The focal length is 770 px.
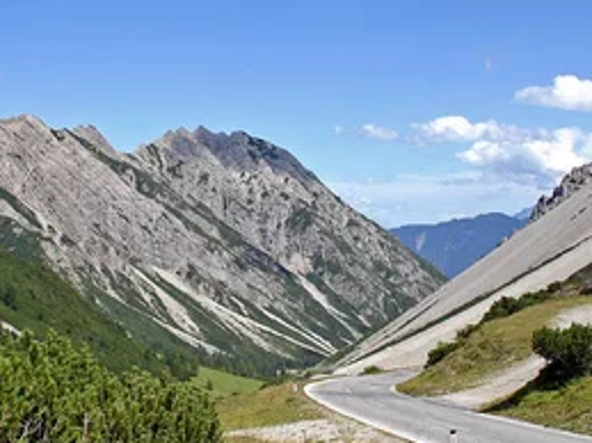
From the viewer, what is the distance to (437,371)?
55.7 m

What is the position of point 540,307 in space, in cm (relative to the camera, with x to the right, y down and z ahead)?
(1874, 653, 6150)

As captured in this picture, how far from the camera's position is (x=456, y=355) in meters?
57.0

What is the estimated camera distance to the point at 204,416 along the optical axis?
1613 centimetres

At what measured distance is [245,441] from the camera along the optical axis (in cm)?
2338

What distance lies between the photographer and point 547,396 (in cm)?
3524

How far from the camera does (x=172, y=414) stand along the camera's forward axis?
50.2 ft

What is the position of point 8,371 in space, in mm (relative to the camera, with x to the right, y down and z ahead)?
(-4584, 2367, 12078)

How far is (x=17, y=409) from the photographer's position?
464 inches

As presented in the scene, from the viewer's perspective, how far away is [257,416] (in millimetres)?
42419

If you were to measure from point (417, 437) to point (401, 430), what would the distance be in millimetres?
2514

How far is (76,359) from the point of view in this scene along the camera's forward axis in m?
15.4

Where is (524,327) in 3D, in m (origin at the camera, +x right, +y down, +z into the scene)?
(15.53, 7.21, 54.57)

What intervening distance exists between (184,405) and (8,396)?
14.9 feet
